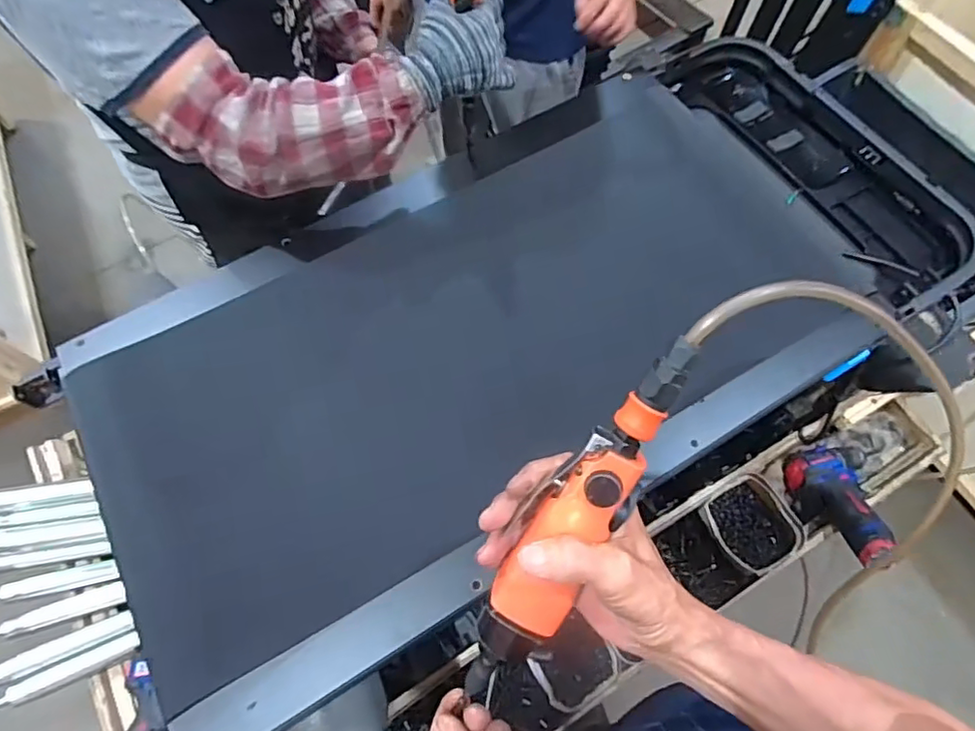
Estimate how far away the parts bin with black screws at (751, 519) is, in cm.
83.7
